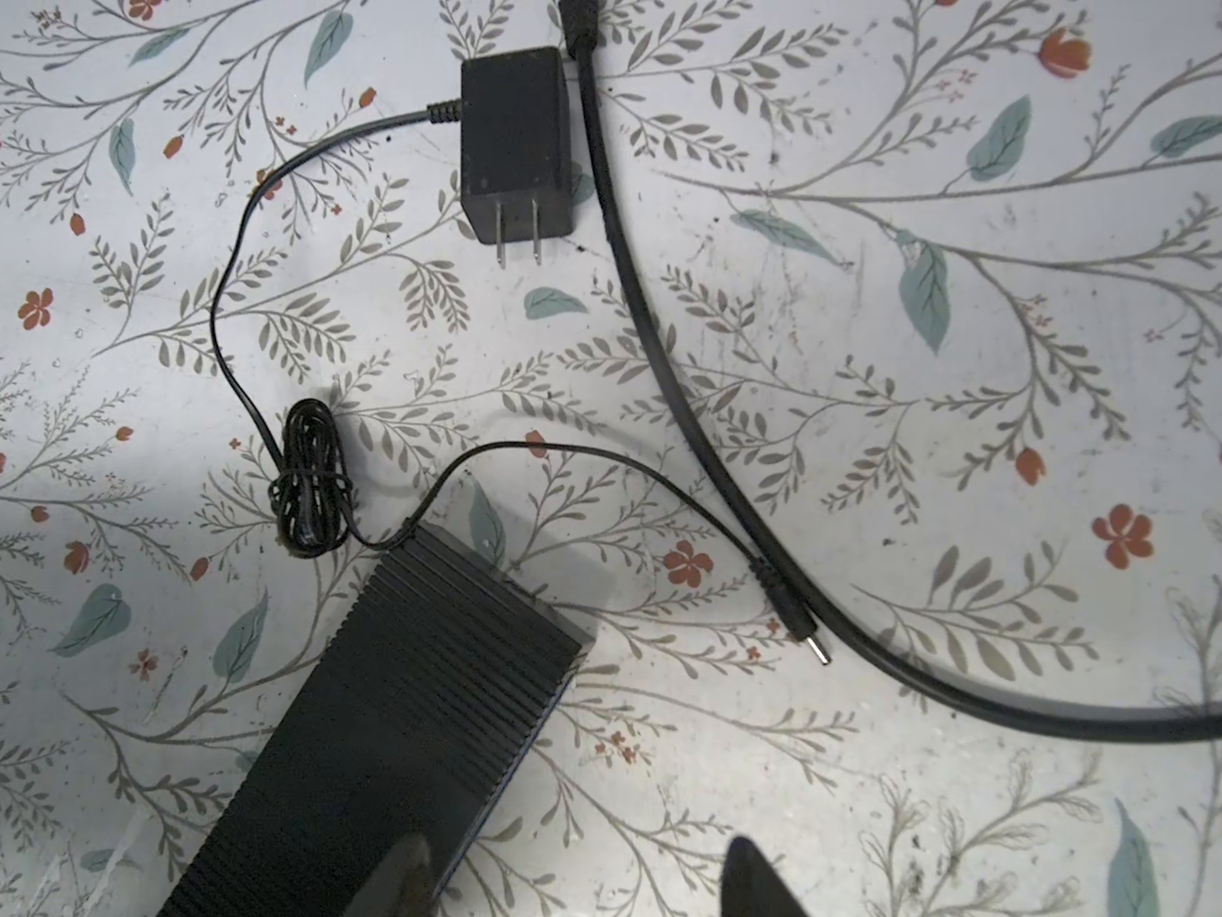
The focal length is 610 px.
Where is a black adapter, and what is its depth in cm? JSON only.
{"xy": [514, 140], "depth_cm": 19.7}
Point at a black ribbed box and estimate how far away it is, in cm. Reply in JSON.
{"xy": [401, 742], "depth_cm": 17.5}
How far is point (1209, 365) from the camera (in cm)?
18.1
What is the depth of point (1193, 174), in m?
0.189
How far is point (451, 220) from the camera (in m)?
0.225
